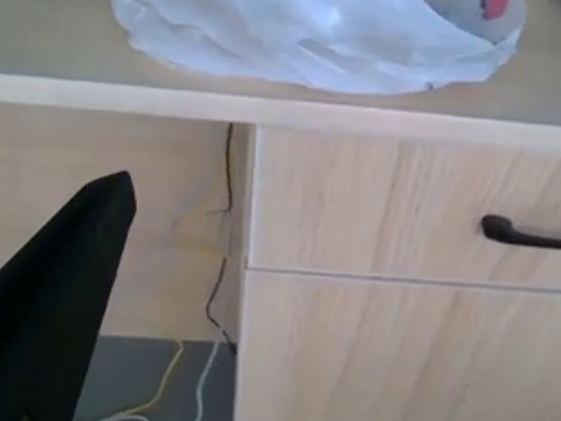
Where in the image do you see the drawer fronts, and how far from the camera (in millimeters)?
(504, 349), 503 millimeters

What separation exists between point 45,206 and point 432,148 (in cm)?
86.3

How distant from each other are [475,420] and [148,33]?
1.567ft

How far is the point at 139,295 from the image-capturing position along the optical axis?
1223 mm

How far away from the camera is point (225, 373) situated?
1.25m

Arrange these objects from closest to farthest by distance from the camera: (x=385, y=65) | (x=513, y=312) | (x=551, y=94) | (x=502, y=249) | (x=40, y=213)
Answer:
(x=385, y=65), (x=551, y=94), (x=502, y=249), (x=513, y=312), (x=40, y=213)

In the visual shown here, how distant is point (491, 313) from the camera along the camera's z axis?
1.541 feet

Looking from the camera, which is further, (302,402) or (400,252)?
(302,402)

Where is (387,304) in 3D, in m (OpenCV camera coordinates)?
(0.087, 0.075, 0.467)

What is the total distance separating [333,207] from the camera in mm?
398

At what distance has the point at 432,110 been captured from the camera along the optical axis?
13.62 inches

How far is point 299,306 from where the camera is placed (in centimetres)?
47.2

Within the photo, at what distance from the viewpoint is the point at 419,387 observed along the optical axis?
54.9cm

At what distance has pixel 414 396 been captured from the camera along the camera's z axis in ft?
1.83

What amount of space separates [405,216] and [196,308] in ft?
2.95

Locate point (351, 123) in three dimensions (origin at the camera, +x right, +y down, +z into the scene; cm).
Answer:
(4.3, -5.1, 34.8)

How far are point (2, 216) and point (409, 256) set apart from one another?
2.870ft

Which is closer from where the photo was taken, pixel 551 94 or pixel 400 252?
pixel 551 94
